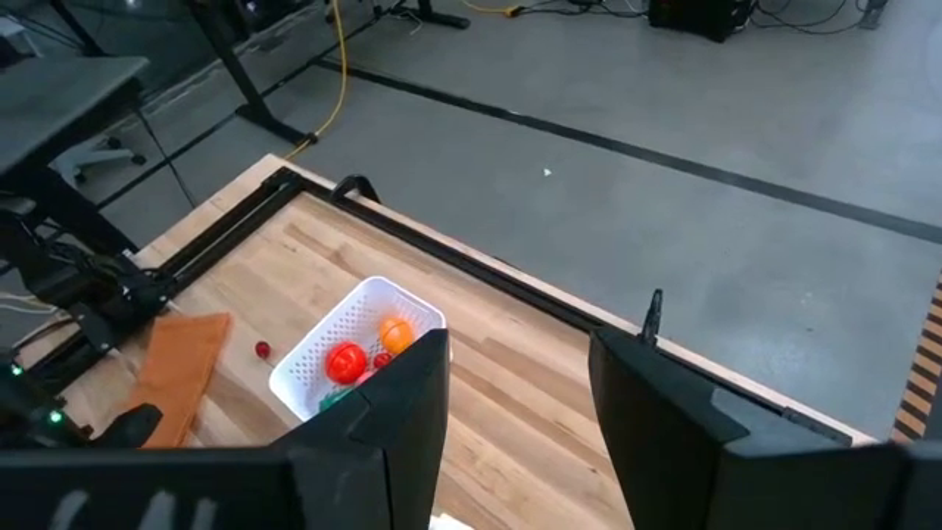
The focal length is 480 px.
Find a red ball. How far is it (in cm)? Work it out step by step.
Location: (345, 367)
Edge pixels: (345, 342), (345, 383)
Size in pixels = 383 - 342 = 41 px
Physical size ≈ 5.3 cm
Depth = focal length · physical size / size in pixels = 480 · 5.3 / 41 = 62.0 cm
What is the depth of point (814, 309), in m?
1.537
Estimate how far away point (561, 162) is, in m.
2.194
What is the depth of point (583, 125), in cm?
233.8
